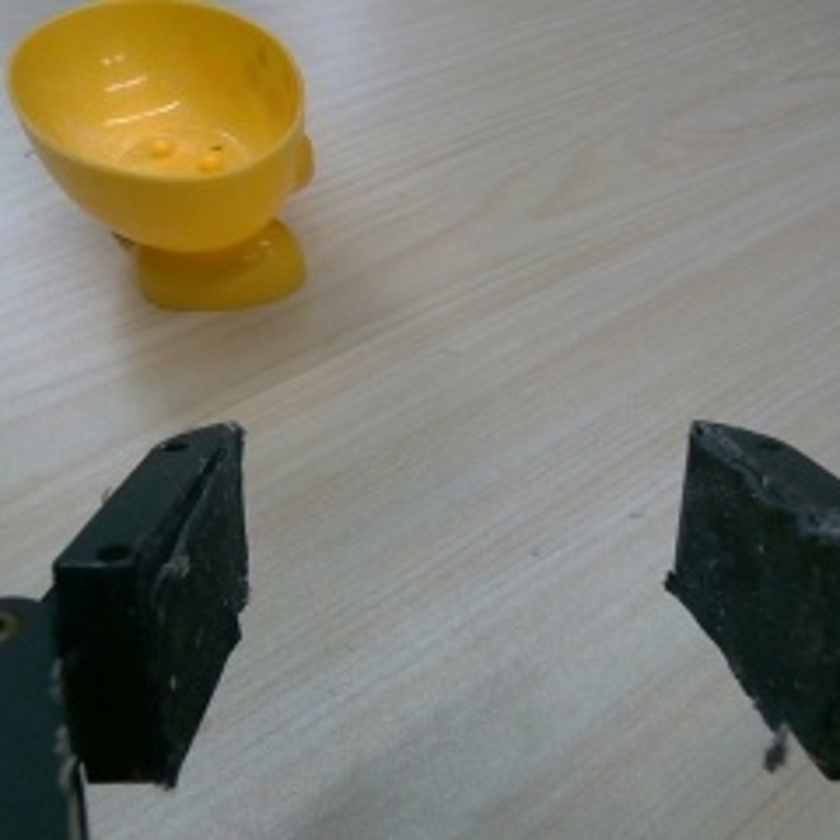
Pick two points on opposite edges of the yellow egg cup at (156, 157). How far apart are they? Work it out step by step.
Physical size ≈ 6.3 cm
Edges: (51, 171), (304, 138)
Apparent size = √((304 - 51)² + (171 - 138)²) = 255 px
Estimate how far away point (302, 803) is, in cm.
13.3
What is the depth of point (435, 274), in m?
0.24
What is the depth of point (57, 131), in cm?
21.7
